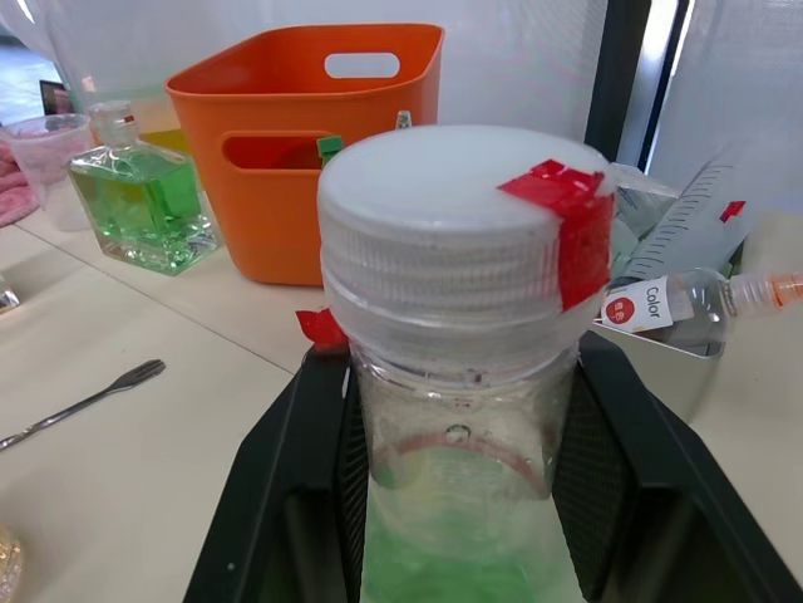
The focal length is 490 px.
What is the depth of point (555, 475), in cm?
7.9
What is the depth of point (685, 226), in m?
0.286
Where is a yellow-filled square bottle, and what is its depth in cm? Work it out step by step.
Position in the image: (138, 187)
Edges: (103, 103), (175, 272)
Size in pixels = √((175 - 103)² + (272 - 103)²) = 184 px
Actual size ≈ 13.6 cm
Depth = focal length × actual size / size in pixels = 490 × 13.6 / 184 = 36.2 cm
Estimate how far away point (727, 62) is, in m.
0.536
